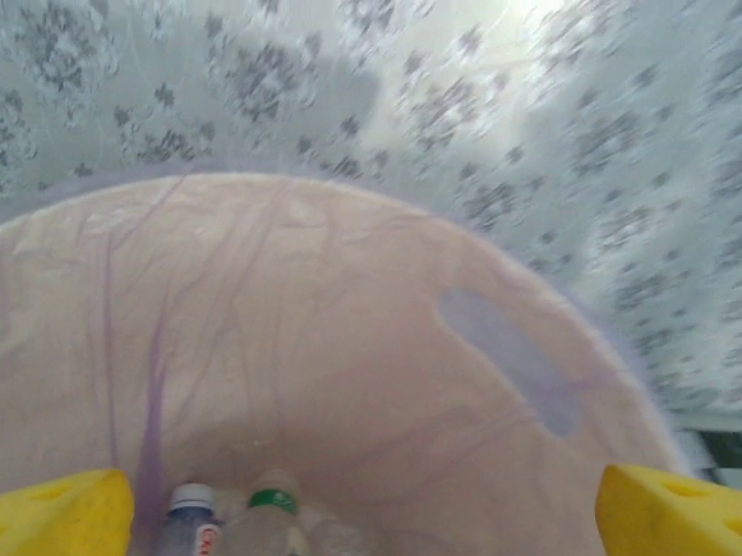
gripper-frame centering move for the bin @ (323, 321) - left by 0.8 inches and down by 2.4 inches
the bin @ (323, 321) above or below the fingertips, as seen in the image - above
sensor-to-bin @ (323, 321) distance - 11.4 inches
